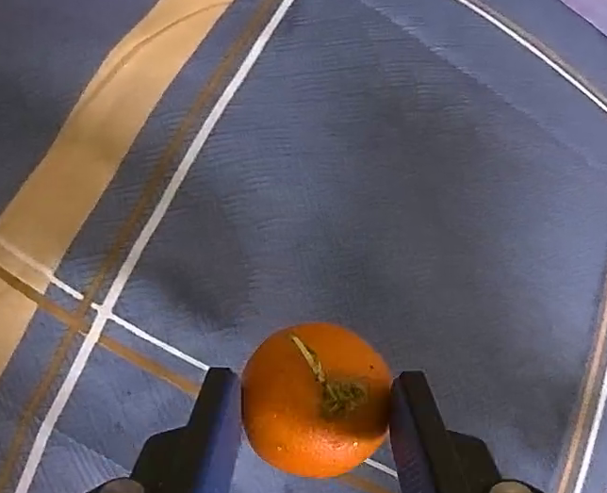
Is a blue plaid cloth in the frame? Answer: Yep.
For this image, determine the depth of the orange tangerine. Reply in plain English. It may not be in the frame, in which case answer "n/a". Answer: Looking through the camera, the orange tangerine is about 12.0 centimeters away.
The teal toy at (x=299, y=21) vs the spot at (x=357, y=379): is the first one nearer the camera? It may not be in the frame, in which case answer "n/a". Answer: n/a
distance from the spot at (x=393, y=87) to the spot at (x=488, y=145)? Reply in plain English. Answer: The 3D distance between the spot at (x=393, y=87) and the spot at (x=488, y=145) comes to 5.1 centimeters.
